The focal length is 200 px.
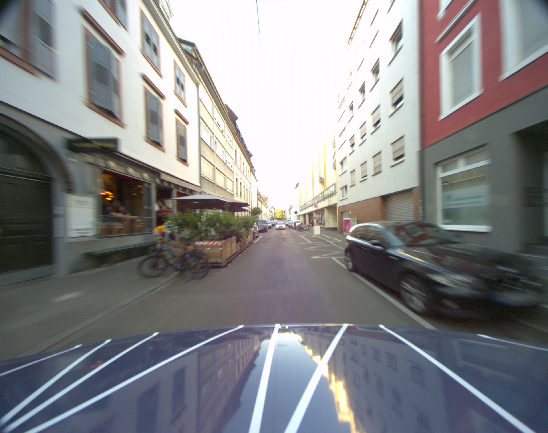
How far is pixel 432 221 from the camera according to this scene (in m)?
7.59

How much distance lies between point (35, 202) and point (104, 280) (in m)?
2.47

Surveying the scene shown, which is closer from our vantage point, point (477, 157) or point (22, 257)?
point (22, 257)

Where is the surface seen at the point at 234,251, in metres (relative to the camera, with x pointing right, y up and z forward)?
(-1.62, -1.44, 8.37)

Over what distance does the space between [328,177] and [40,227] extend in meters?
25.3

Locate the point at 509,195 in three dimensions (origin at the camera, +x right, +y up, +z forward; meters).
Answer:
(5.93, 0.52, 4.98)

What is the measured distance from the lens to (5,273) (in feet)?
14.6

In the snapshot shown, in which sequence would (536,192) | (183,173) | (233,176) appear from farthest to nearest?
1. (233,176)
2. (183,173)
3. (536,192)

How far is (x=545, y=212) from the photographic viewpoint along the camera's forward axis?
4.86 metres

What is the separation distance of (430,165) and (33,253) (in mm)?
12400

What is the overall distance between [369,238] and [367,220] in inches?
382

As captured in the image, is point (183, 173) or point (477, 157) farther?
point (183, 173)

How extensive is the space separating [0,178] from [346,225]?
54.7 feet

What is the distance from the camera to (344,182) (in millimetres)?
18534

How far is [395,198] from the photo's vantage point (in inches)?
427

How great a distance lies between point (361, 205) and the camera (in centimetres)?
1453

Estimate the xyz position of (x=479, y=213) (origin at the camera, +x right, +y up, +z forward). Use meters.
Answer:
(6.62, 0.10, 6.35)

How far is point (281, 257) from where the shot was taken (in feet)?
29.4

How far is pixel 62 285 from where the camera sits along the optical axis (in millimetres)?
5141

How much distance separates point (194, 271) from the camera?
212 inches

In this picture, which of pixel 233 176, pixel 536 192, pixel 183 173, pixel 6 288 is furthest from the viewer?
pixel 233 176

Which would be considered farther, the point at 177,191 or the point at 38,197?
the point at 177,191

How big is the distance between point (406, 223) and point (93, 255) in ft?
41.4
